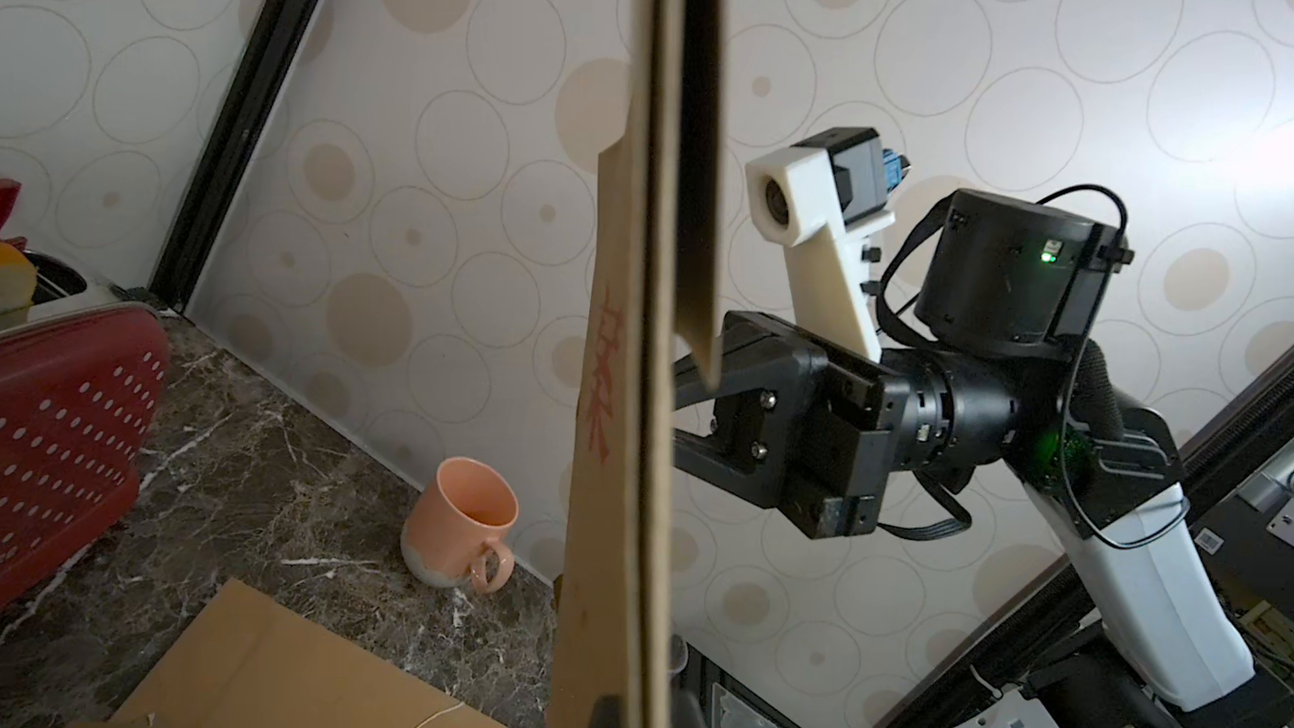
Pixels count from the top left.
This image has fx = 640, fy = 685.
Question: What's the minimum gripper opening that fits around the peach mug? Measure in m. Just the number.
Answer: 0.099

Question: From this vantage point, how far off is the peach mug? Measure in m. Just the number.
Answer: 0.586

